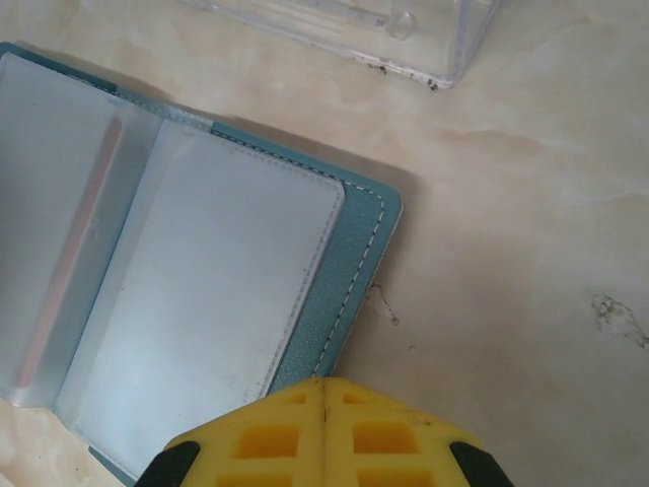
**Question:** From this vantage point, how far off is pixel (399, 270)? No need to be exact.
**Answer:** Approximately 0.10 m.

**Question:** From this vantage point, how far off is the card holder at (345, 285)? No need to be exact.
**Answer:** Approximately 0.09 m.

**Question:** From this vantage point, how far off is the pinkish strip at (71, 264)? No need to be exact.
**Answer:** Approximately 0.11 m.

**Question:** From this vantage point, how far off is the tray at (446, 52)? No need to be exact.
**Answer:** Approximately 0.10 m.

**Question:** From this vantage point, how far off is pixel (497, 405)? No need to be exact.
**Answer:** Approximately 0.09 m.

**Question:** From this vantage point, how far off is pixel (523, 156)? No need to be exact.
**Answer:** Approximately 0.09 m.

